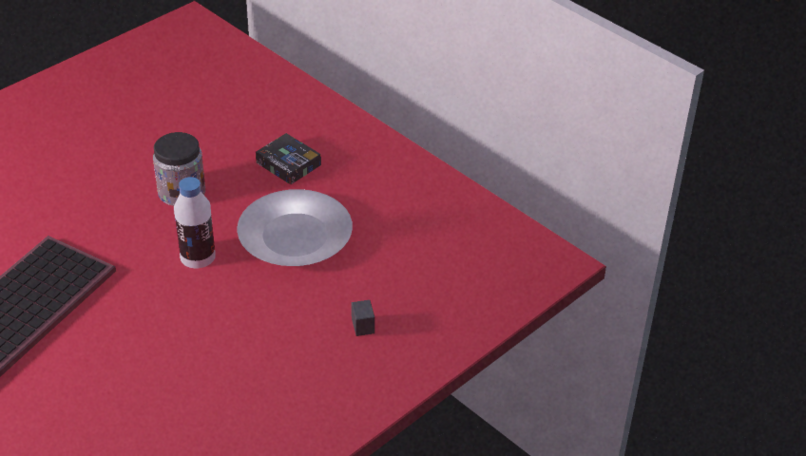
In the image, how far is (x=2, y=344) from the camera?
1.83 m

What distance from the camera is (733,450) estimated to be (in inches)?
105.33

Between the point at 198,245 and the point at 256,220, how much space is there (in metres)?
0.13

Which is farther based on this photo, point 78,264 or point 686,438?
point 686,438

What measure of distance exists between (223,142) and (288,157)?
133 millimetres

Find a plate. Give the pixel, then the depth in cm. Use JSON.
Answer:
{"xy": [295, 227], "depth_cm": 203.9}

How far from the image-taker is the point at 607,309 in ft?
7.40

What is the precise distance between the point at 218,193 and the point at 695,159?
1648 millimetres

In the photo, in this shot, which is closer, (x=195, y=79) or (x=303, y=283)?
(x=303, y=283)

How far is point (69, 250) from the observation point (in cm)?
197.2

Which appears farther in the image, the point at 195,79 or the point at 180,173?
the point at 195,79

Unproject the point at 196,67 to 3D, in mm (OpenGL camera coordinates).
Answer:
(-368, 285, -2355)

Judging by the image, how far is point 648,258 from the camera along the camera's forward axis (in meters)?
2.12

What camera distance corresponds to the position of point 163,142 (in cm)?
203.7

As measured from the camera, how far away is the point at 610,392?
7.747ft

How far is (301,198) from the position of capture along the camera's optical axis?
6.803 ft

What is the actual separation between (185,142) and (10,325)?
39.1 centimetres

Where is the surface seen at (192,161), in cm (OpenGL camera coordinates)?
(-32.2, 10.3, -202.6)

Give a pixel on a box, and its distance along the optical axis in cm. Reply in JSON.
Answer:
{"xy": [288, 159], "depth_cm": 212.9}
